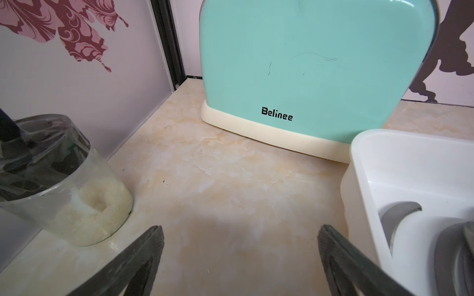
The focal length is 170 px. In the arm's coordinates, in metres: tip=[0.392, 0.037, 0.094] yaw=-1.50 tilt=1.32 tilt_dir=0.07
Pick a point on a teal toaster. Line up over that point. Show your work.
Teal toaster: at (310, 67)
Where the gripper would land: (237, 273)
Error right in the image ≈ 0.075 m
Error up in the image ≈ 0.141 m
Image right, in the arm's axes = (cos(yaw), sin(yaw)) = (cos(-1.50), sin(-1.50)) = (0.071, -0.997)
Image up, in the arm's axes = (-sin(yaw), cos(yaw)) = (0.997, 0.071)
Move = error right × image right + error up × image up = 0.075 × (0.071, -0.997) + 0.141 × (0.997, 0.071) = (0.146, -0.065) m
Goal = tip + move = (0.392, 0.037) + (0.146, -0.065) = (0.538, -0.028) m
Distance to move = √(0.146² + (-0.065)²) = 0.160 m
Lined up before moving (within 0.02 m)? 0.160 ≥ 0.02, so no
